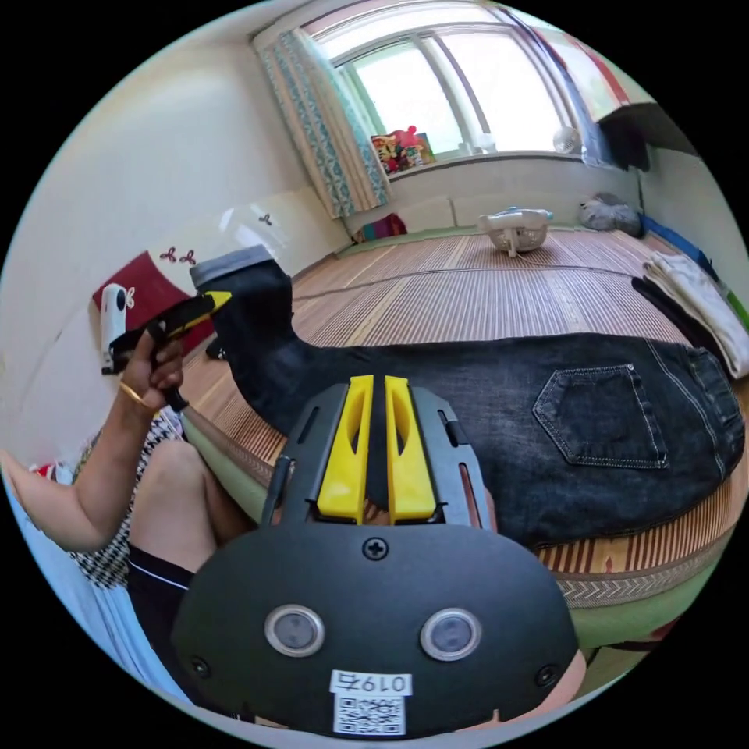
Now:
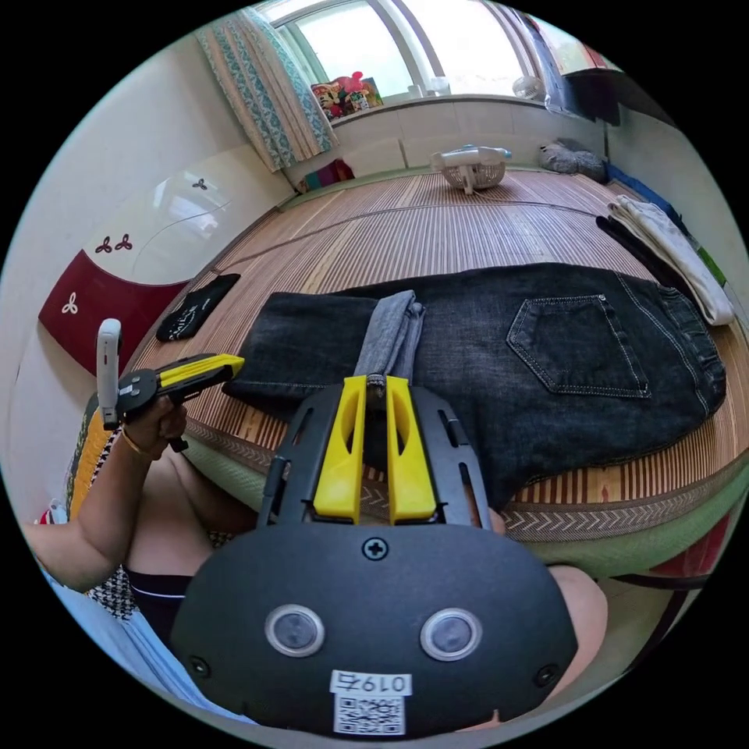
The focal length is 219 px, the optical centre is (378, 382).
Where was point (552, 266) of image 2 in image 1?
[585, 336]
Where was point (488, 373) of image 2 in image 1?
[510, 440]
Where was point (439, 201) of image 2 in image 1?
[484, 264]
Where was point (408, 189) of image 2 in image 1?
[456, 250]
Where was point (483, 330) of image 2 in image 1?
[511, 398]
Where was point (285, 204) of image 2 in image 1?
[341, 251]
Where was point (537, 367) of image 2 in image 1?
[558, 438]
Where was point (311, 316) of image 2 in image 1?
[355, 367]
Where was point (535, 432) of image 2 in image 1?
[547, 501]
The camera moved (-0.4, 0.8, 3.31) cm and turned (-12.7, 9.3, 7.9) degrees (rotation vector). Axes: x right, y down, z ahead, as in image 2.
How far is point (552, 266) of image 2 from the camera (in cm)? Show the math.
Same point in image 1: (585, 336)
Lens distortion: too large to triangulate
Depth by eye ≈ 32.0 cm
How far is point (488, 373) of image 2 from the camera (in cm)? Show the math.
Same point in image 1: (510, 440)
Lens distortion: too large to triangulate
Depth by eye ≈ 29.6 cm
